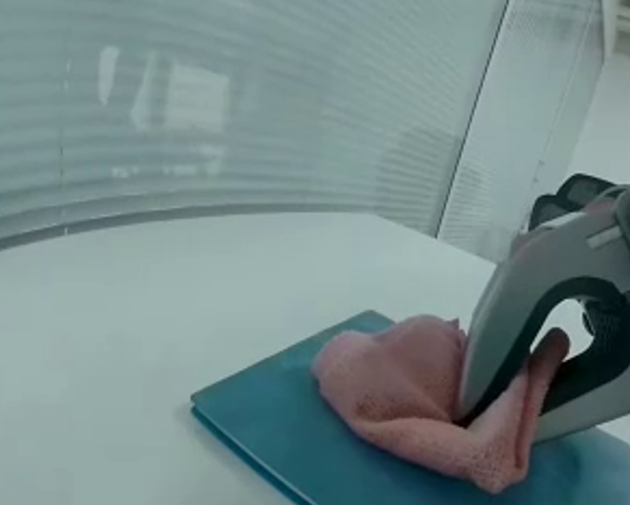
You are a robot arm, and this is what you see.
If I'm looking through this camera, how far away is the point at column 561, row 172? Measure in metres. Just the number. 2.225
what is distance between the point at column 540, row 213 and the point at column 421, row 395
Measure in metres. Just the number. 1.374
what's the gap in depth from the point at column 200, row 265 to the point at column 286, row 259
Measure in metres. Just the number. 0.049
